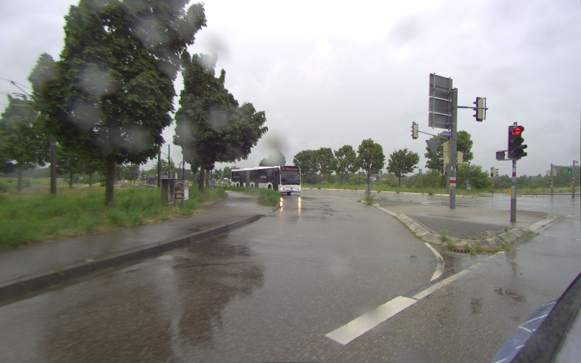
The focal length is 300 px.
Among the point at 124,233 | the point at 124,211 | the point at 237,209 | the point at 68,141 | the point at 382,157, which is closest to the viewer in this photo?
the point at 124,233

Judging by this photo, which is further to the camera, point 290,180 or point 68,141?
point 290,180

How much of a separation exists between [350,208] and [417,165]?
148 ft

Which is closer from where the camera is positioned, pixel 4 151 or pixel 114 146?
pixel 114 146

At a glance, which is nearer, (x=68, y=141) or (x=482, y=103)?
(x=68, y=141)

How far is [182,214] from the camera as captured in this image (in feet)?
35.6

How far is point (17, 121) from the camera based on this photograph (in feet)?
84.0

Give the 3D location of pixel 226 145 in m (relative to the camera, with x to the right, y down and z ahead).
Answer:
(-3.98, -2.09, 19.86)

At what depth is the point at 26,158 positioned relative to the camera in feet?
85.7

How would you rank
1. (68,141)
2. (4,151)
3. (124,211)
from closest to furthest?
1. (124,211)
2. (68,141)
3. (4,151)

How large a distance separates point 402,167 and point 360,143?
422 inches

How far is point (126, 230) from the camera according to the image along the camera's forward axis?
7781 millimetres

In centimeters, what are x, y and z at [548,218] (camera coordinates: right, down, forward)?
(992, 147, 1139)

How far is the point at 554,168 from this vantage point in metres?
31.7

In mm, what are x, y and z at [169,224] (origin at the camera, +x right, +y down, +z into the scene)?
(-3391, 1288, 8725)

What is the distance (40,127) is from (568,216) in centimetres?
1951

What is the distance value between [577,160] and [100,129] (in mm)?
37714

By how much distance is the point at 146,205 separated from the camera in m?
12.1

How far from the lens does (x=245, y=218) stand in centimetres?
1062

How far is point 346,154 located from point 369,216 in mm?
57980

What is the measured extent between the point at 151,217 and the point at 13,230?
157 inches

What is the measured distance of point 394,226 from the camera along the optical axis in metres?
9.39

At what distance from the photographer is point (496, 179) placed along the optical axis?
169 ft
